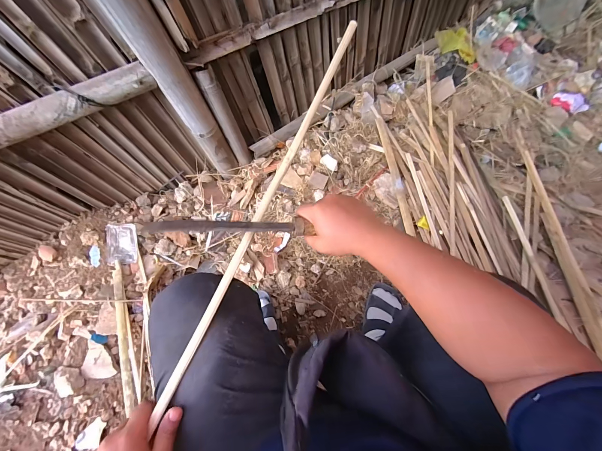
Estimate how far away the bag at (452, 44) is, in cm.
102.2
